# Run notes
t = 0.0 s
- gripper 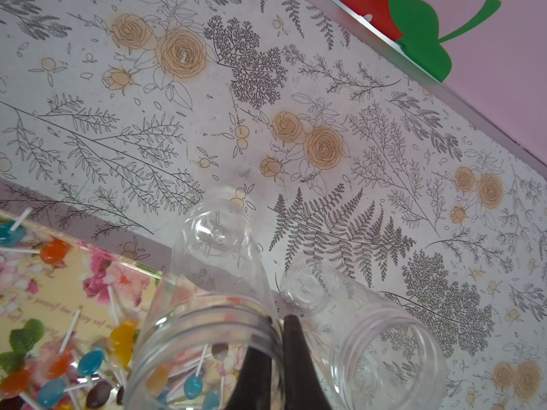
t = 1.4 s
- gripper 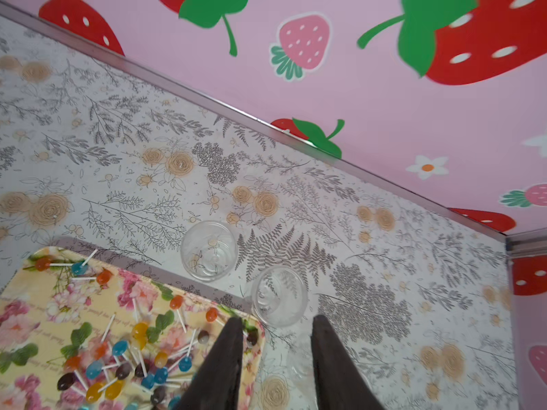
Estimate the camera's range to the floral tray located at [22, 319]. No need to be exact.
0.26 m
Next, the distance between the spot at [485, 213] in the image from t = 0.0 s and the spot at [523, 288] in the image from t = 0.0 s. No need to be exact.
0.11 m
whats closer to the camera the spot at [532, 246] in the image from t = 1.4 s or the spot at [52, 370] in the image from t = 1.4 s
the spot at [52, 370] in the image from t = 1.4 s
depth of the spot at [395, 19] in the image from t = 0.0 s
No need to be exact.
0.23 m
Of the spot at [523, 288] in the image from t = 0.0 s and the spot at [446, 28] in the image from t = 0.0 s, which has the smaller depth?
the spot at [446, 28] in the image from t = 0.0 s
